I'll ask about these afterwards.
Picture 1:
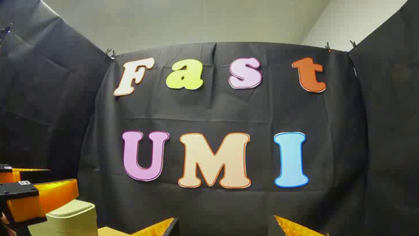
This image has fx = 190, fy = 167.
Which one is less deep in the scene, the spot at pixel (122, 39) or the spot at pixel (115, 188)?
Going with the spot at pixel (115, 188).
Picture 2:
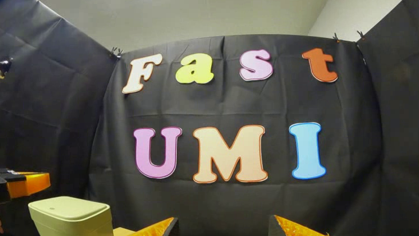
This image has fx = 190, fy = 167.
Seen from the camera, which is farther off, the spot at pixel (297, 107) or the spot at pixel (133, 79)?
The spot at pixel (133, 79) is deeper.
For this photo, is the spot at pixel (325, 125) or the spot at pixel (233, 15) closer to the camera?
Should be the spot at pixel (325, 125).
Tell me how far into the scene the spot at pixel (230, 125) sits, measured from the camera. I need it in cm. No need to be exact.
It's about 93 centimetres away.
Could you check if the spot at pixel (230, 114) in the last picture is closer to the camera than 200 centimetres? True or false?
true
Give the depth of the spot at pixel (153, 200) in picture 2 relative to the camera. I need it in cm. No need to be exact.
Around 86 centimetres.
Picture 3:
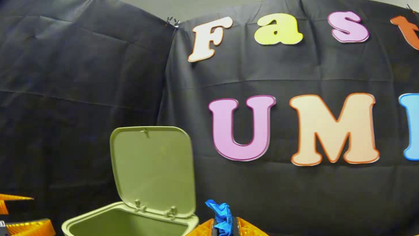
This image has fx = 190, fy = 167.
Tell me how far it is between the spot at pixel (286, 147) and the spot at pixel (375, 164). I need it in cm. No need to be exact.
Roughly 37 centimetres in a straight line.
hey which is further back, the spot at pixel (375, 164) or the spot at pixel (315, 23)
Looks like the spot at pixel (315, 23).
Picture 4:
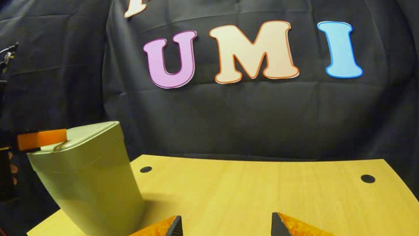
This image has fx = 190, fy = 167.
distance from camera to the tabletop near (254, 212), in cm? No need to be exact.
41 centimetres, roughly.
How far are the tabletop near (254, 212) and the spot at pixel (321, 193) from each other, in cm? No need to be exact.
It comes to 22 centimetres.
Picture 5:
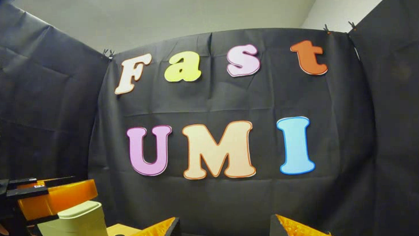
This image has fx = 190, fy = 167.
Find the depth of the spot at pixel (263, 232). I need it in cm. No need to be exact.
70 centimetres from the camera.
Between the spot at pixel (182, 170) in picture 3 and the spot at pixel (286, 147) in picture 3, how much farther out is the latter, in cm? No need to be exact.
Around 39 centimetres, I think.
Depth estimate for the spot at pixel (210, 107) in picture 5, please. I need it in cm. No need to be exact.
Approximately 100 centimetres.
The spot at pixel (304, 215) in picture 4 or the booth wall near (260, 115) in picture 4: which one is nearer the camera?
The spot at pixel (304, 215) in picture 4.
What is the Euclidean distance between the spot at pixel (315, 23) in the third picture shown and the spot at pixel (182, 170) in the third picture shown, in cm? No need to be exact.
Estimated: 100 centimetres.
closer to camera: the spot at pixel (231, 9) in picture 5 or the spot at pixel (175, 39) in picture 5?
The spot at pixel (175, 39) in picture 5 is closer to the camera.
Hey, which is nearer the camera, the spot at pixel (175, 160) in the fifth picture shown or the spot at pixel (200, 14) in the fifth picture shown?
The spot at pixel (175, 160) in the fifth picture shown, by the look of it.
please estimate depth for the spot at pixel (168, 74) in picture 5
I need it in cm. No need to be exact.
About 118 centimetres.
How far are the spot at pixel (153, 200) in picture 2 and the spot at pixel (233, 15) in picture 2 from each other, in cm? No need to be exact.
Somewhere around 234 centimetres.
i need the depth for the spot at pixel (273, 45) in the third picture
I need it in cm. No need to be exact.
84 centimetres or so.
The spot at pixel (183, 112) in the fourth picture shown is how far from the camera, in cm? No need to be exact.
90 centimetres or so.
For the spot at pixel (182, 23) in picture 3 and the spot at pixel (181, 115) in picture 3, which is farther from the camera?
The spot at pixel (182, 23) in picture 3 is further.
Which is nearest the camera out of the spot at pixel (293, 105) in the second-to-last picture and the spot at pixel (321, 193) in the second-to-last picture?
I'd say the spot at pixel (321, 193) in the second-to-last picture.
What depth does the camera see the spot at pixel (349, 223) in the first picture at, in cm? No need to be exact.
The depth is 62 centimetres.
